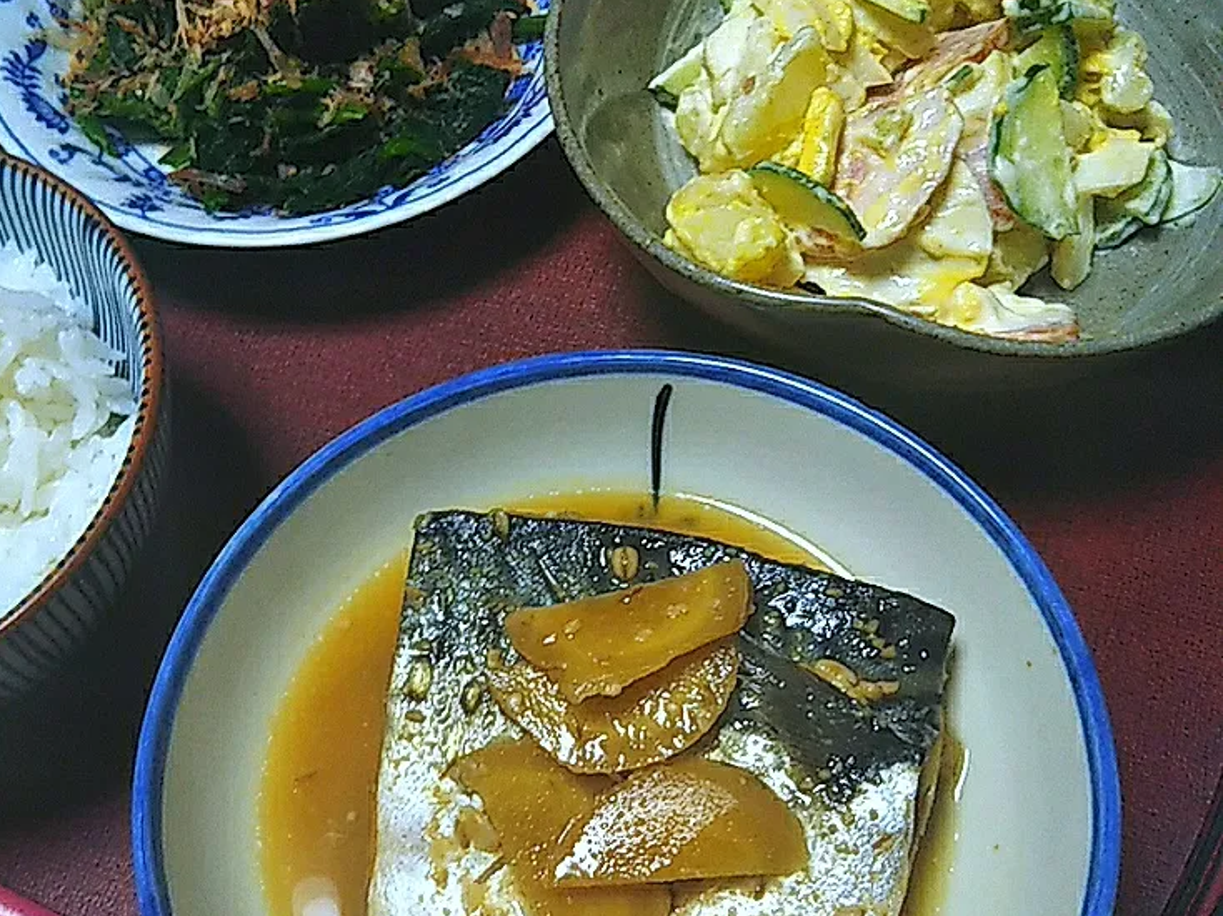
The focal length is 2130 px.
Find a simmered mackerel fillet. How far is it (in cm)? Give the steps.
Position in the image: (755, 733)
Edges: (389, 743), (928, 803)
Span in the image = √((928 - 389)² + (803 - 743)²) = 542 px
Actual span ≈ 10.0 cm
Depth = focal length × actual span / span in the image = 2130 × 10.0 / 542 = 39.3 cm
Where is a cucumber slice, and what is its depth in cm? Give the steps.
Position in the image: (1035, 155)
Edges: (1022, 75), (1047, 237)
Span in the image = √((1047 - 1022)² + (237 - 75)²) = 164 px
Actual span ≈ 3.4 cm
Depth = focal length × actual span / span in the image = 2130 × 3.4 / 164 = 44.2 cm
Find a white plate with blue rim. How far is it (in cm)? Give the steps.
Position in the image: (982, 848)
Edges: (140, 855), (1112, 813)
Span in the image = √((1112 - 140)² + (855 - 813)²) = 973 px
Actual span ≈ 17.9 cm
Depth = focal length × actual span / span in the image = 2130 × 17.9 / 973 = 39.2 cm
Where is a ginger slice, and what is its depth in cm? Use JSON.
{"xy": [530, 858], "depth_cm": 38.7}
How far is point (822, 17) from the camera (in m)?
0.472
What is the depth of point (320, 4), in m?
0.482
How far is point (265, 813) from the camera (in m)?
0.411
